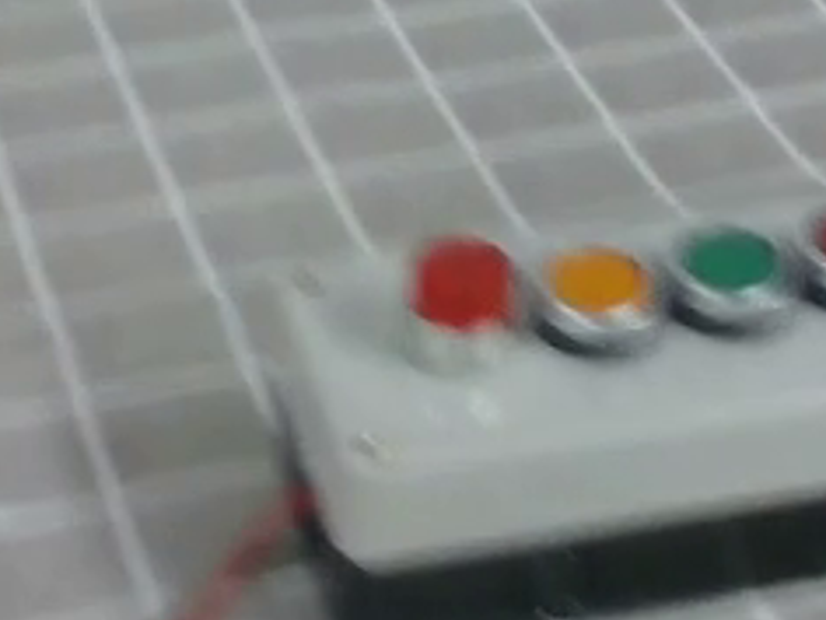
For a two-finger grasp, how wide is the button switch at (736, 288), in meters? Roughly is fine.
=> Approximately 0.03 m.
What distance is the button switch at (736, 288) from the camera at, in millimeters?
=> That's 486 mm.
